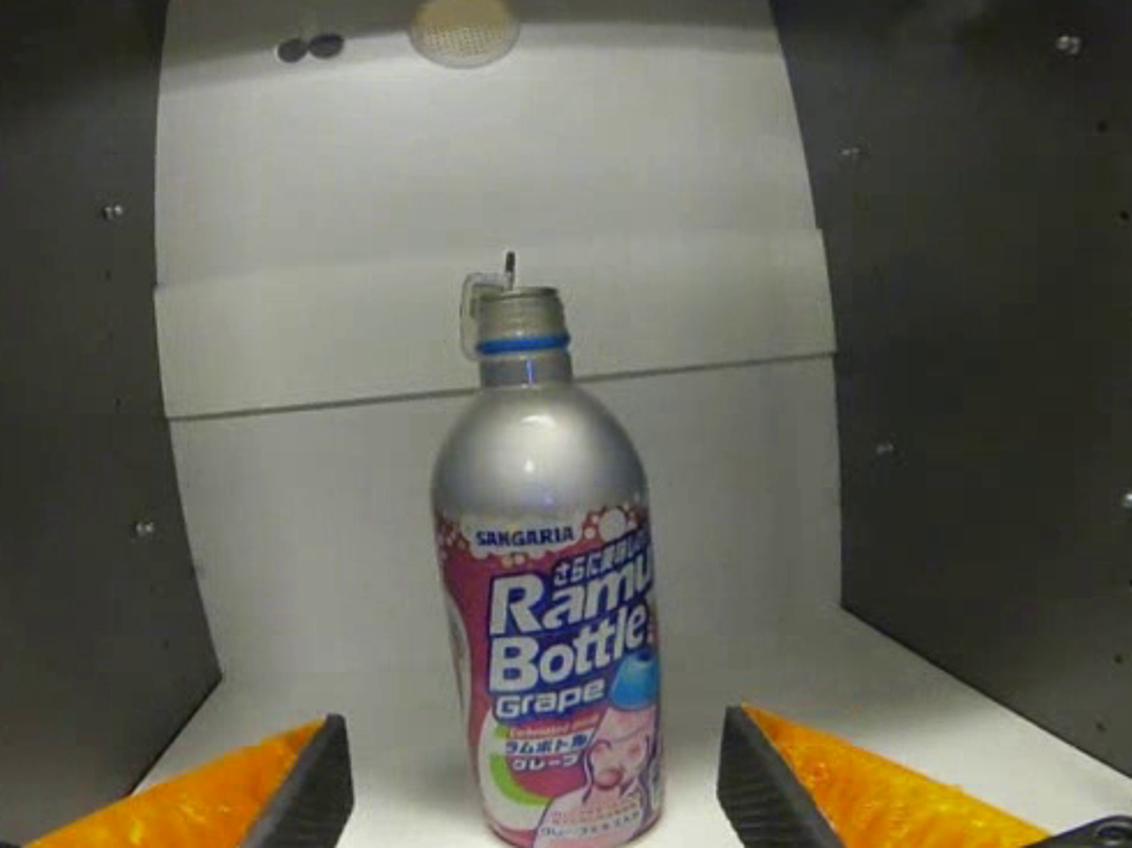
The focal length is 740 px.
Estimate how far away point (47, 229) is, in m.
0.239
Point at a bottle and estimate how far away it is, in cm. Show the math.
Location: (541, 484)
Endpoints: (439, 566), (650, 541)
Size in the image = sqrt((650 - 439)^2 + (566 - 541)^2) = 212 px
True size: about 5.8 cm
Distance = focal length * true size / size in the image = 740 * 5.8 / 212 = 20.2 cm
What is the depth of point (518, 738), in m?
0.193
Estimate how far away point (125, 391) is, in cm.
30.8
